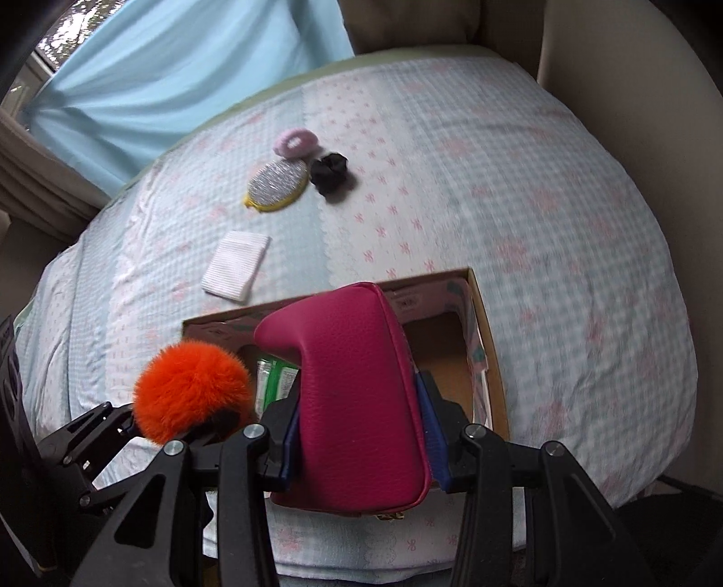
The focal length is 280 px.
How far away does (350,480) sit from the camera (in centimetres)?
7.9

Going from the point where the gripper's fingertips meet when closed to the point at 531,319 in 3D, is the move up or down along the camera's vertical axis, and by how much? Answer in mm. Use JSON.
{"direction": "up", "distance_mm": 23}

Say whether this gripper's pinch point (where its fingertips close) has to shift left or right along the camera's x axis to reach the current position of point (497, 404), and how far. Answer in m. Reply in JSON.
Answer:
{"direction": "right", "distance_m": 0.102}

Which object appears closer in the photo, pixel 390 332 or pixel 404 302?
pixel 390 332

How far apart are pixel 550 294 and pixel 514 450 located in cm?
28.3

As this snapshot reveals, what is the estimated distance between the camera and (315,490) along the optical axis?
0.078 meters

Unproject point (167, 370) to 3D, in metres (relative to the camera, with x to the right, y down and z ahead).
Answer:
(-0.107, 0.034, 0.123)

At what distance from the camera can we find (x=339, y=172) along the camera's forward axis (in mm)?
366

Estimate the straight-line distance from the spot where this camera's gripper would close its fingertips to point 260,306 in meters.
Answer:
0.164

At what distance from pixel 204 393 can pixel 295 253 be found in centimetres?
28.4

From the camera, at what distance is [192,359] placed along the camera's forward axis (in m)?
0.133

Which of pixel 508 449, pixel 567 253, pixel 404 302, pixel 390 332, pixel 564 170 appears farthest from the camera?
pixel 564 170

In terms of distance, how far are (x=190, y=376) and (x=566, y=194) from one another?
1.559 feet

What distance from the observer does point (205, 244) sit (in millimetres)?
430

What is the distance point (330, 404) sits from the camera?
0.094 metres

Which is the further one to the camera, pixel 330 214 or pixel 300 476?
pixel 330 214

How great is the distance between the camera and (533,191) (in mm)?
315

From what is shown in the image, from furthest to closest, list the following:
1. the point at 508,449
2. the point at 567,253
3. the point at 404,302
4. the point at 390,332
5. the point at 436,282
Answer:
the point at 567,253
the point at 404,302
the point at 436,282
the point at 390,332
the point at 508,449

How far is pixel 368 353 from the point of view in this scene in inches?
4.14

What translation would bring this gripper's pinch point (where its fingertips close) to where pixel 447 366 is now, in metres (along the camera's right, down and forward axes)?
(0.091, 0.026, 0.154)

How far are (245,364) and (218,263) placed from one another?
18.0 centimetres

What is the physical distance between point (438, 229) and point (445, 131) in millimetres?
199

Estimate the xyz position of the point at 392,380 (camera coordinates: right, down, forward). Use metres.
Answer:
(0.011, 0.027, 0.099)

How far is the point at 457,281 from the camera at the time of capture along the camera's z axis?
22.8 centimetres

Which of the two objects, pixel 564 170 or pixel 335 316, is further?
pixel 564 170

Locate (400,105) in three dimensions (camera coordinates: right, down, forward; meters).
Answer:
(0.072, -0.381, 0.416)

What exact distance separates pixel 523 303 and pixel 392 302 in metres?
0.164
